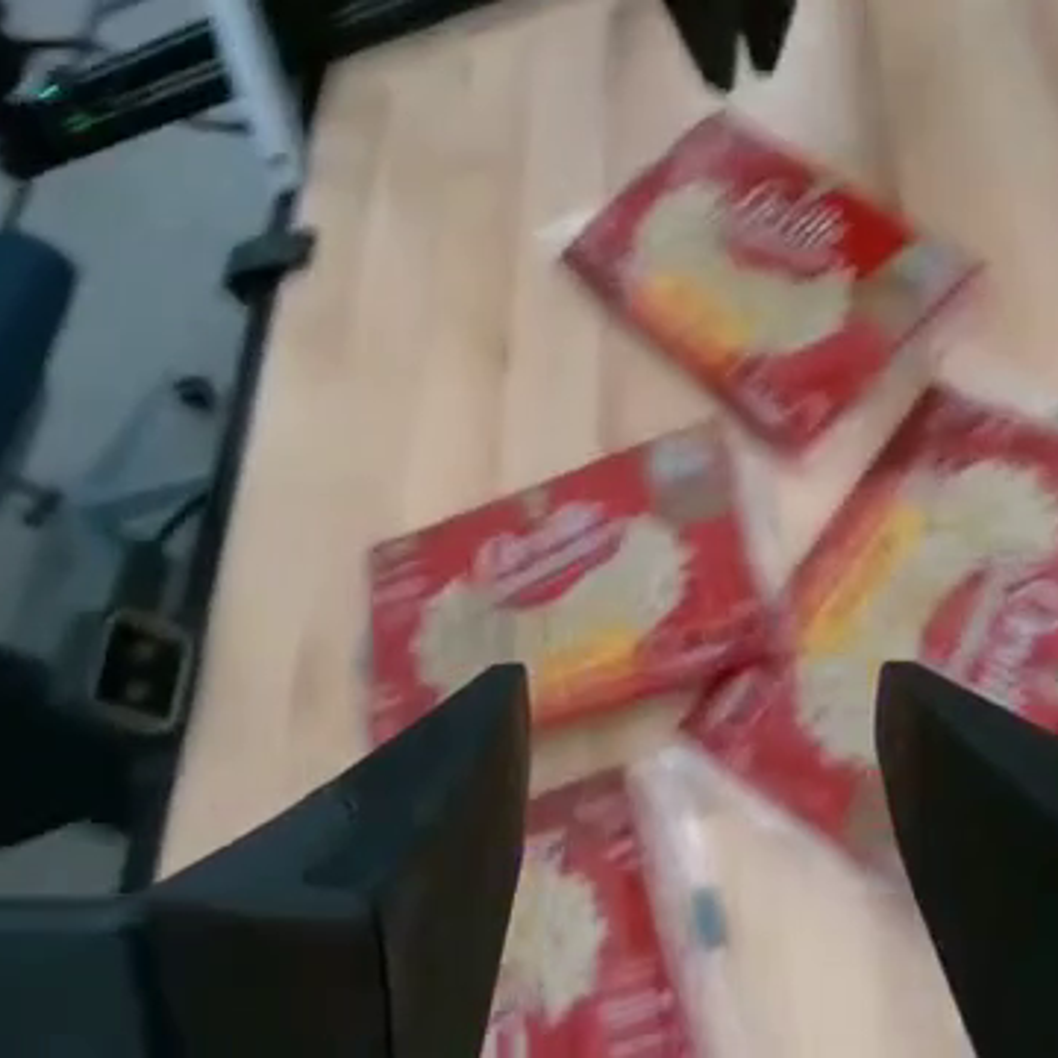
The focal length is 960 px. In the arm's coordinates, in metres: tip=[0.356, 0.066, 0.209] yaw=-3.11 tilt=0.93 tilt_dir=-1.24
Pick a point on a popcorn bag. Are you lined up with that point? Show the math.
Popcorn bag: pixel (753, 265)
Where the gripper would land if lowered vertically: (918, 923)
Offset right in the image ≈ -0.029 m
Offset up in the image ≈ 0.259 m
Image right, in the arm's axes = (cos(yaw), sin(yaw)) = (cos(-3.11), sin(-3.11)) = (-1.000, -0.032)
Image up, in the arm's axes = (-sin(yaw), cos(yaw)) = (0.032, -1.000)
Move = offset right · image right + offset up · image up = -0.029 · (-1.000, -0.032) + 0.259 · (0.032, -1.000) = (0.037, -0.258) m
New position = tip + move = (0.356, 0.066) + (0.037, -0.258) = (0.393, -0.192) m
Distance to move = √(0.037² + (-0.258)²) = 0.261 m
Lined up (within 0.02 m)? 0.261 ≥ 0.02, so no
